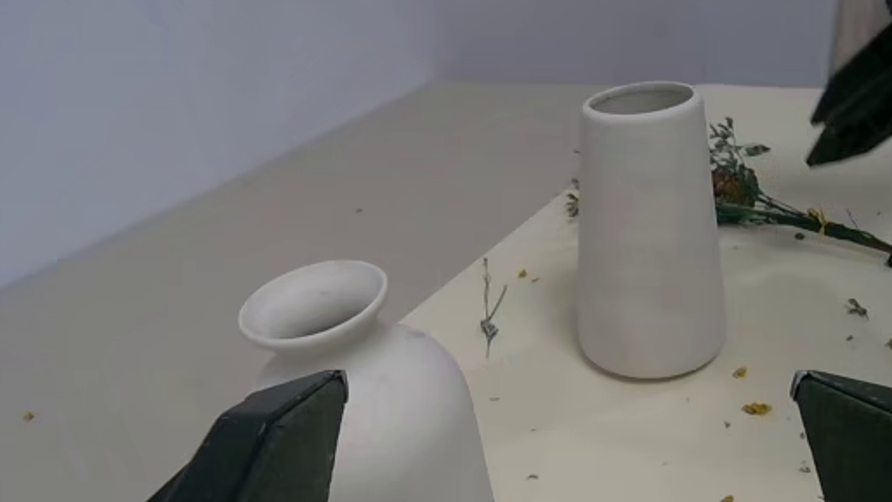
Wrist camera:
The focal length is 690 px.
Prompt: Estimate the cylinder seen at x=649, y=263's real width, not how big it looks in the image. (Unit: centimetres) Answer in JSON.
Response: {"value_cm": 6.3}

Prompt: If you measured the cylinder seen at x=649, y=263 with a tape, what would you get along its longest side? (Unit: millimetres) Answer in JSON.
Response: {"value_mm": 143}

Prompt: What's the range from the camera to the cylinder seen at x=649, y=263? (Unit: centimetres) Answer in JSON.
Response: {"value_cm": 31.6}

